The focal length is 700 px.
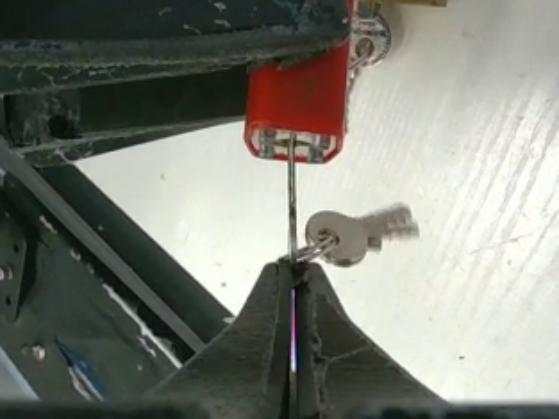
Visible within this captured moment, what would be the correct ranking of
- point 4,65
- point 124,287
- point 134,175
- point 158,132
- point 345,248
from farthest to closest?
point 124,287
point 134,175
point 158,132
point 345,248
point 4,65

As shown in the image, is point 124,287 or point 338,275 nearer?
point 338,275

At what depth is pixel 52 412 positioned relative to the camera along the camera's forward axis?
0.035m

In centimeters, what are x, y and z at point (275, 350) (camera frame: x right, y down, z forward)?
(0.0, 1.9, 9.6)

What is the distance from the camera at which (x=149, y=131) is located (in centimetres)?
16.5

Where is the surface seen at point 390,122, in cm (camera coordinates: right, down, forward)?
(3.8, -3.0, 23.4)

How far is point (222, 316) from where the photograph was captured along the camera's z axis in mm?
322

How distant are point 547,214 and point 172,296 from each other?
0.200m

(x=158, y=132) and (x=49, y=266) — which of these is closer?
(x=158, y=132)

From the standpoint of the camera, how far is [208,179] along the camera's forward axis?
306mm

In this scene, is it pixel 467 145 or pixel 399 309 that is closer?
pixel 467 145

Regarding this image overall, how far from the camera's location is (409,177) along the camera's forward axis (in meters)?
0.233

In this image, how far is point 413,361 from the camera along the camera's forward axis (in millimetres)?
244

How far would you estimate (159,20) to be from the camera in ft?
0.392

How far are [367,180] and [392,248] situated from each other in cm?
2.5

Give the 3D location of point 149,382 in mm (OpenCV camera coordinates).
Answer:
(-66, 89, 360)

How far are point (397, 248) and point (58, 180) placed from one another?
237 mm

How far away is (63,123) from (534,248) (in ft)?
0.450

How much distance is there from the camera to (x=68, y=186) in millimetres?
396

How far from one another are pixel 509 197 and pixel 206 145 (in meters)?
0.140

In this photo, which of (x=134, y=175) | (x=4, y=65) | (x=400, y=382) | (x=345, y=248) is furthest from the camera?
(x=134, y=175)

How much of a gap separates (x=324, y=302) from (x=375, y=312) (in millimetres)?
141

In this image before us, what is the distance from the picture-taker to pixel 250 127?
134 millimetres
